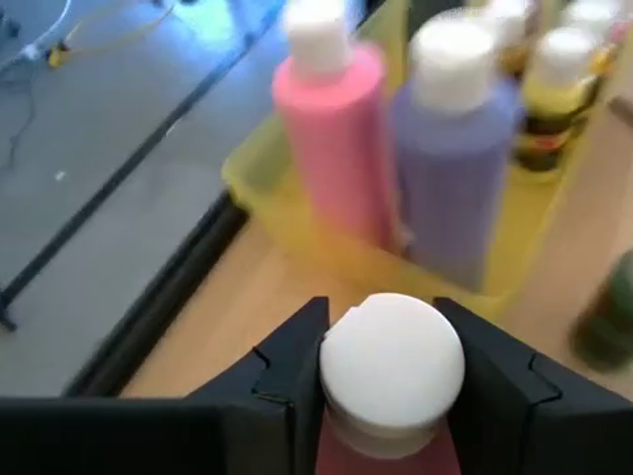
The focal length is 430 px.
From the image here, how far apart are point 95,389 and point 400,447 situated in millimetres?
239

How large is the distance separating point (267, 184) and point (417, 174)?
0.159 metres

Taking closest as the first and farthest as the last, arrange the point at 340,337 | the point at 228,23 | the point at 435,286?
the point at 340,337 → the point at 435,286 → the point at 228,23

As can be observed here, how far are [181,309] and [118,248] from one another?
1325 mm

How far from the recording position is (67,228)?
1.591m

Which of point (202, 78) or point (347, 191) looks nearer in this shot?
point (347, 191)

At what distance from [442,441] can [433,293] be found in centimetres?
12.6

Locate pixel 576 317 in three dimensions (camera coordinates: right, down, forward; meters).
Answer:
(0.151, 0.046, 0.237)

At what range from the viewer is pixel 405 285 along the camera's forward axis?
22.5 cm

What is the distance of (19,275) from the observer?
1.496 m

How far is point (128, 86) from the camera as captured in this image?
6.882 feet

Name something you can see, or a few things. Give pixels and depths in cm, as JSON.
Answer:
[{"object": "red bottle", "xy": [377, 442], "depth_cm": 8.1}]

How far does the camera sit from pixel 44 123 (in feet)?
6.678

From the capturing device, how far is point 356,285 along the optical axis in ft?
0.913

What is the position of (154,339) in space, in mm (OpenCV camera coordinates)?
(-105, 67, 284)

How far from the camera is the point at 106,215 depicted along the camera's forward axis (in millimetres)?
1596

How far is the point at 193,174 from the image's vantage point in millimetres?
1637

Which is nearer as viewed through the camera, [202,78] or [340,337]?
[340,337]
